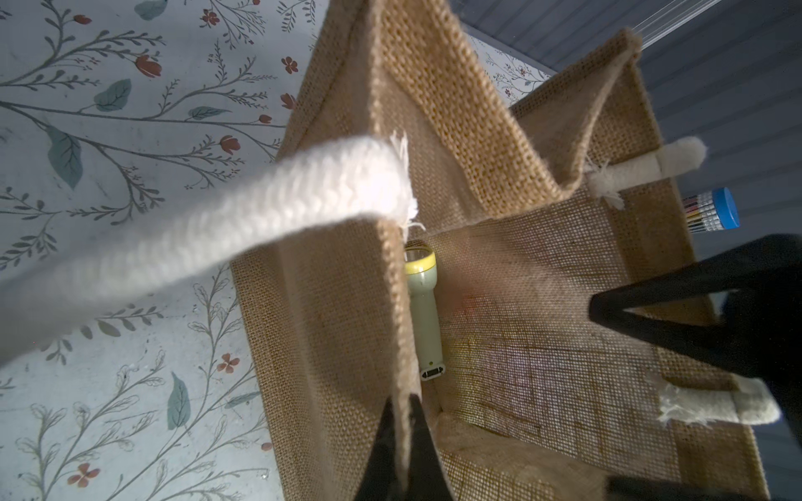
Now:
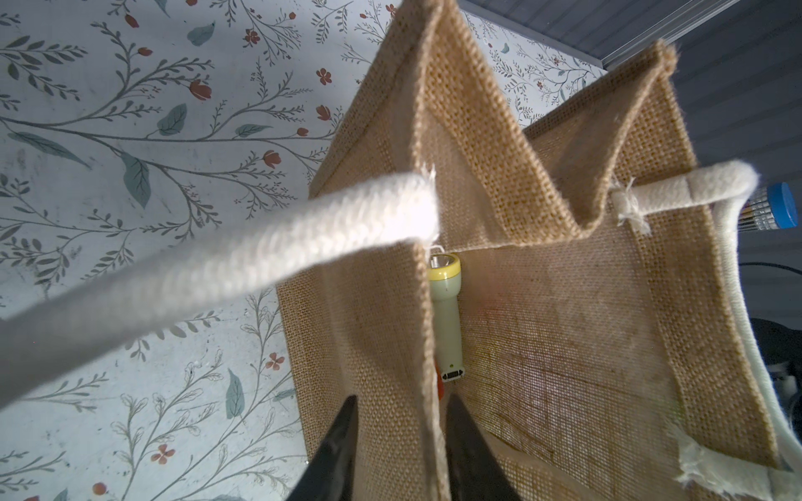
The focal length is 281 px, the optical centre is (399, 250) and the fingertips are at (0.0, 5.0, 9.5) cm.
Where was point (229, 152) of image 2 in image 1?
[180, 134]
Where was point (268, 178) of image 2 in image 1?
[225, 164]
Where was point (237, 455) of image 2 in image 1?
[179, 472]
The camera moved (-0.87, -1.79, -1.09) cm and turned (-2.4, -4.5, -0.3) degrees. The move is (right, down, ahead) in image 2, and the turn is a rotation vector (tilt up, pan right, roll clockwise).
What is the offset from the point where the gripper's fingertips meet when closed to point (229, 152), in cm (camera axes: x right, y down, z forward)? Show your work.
Same point in image 1: (180, 134)
Lens distortion: small
With the camera's turn undone = (180, 134) rotated by (2.4, 4.5, 0.3) degrees = (211, 126)
Disparity in y = 126 − 152 = -26 px
Pixels from centre = 126 − 250 = -124 px
Depth = (focal length × move down − pixels from centre × move ahead) ÷ disparity = (281 × (-1.79) − (-124) × (-1.09)) ÷ (-26) = (-502.99 − 135.16) ÷ (-26) = -638.15 ÷ (-26) = 24.5 cm
Right of the camera ≈ -14.9 cm
Down from the camera ≈ -8.0 cm
Offset = (right, down, depth) − fingertips = (-14.9, -8.0, 24.5) − (0.0, 5.0, 9.5) = (-14.9, -13.0, 15.0) cm
Is that point where the fingertips would close? no
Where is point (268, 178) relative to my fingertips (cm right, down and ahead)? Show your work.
Same point in image 1: (225, 164)
Lens distortion: small
With the camera's turn undone = (225, 164) rotated by (2.4, 4.5, 0.3) degrees = (253, 154)
Disparity in y = 154 − 178 = -24 px
Pixels from centre = 154 − 250 = -96 px
Depth = (focal length × move down − pixels from centre × move ahead) ÷ disparity = (281 × (-1.79) − (-96) × (-1.09)) ÷ (-24) = (-502.99 − 104.64) ÷ (-24) = -607.63 ÷ (-24) = 25.3 cm
Right of the camera ≈ -11.8 cm
Down from the camera ≈ -6.1 cm
Offset = (right, down, depth) − fingertips = (-11.8, -6.1, 25.3) − (0.0, 5.0, 9.5) = (-11.8, -11.1, 15.8) cm
Is that point where the fingertips would close? no
